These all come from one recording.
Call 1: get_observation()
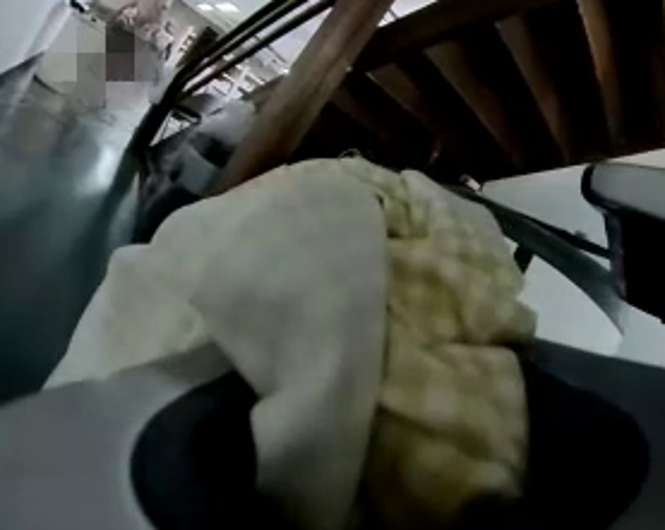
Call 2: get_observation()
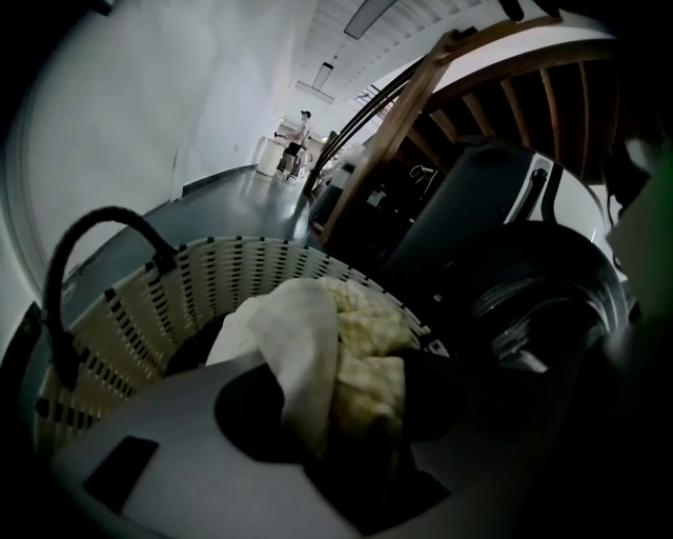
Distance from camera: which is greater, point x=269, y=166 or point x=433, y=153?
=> point x=269, y=166
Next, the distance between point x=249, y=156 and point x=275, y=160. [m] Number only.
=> 0.63
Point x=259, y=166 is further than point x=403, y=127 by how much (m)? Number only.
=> 1.96
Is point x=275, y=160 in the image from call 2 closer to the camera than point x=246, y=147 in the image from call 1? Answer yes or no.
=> No
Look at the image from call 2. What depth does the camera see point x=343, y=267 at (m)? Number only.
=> 0.30
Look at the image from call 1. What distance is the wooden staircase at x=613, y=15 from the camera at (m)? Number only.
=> 0.85
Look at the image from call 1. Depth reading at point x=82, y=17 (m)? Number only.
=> 2.43
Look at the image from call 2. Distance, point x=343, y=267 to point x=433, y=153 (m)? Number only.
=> 1.67
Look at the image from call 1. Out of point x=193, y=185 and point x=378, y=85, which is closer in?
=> point x=378, y=85
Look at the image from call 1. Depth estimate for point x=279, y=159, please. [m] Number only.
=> 1.35
